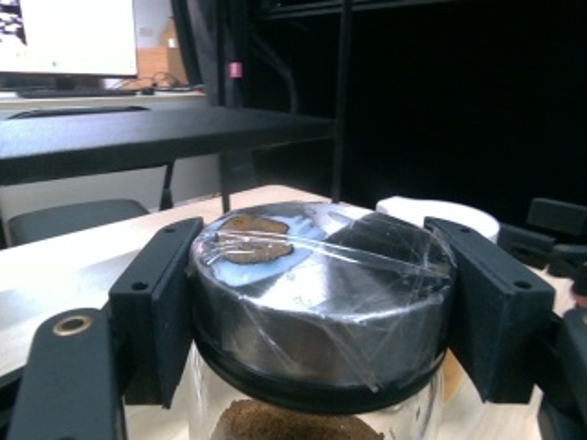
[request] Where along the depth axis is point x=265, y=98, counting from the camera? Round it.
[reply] Somewhere near 1.6 meters.
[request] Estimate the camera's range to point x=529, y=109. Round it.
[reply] Around 1.0 meters.
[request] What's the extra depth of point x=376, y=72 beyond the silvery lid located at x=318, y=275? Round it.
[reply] About 1.3 meters.
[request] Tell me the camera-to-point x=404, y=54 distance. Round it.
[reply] About 1.3 meters from the camera.
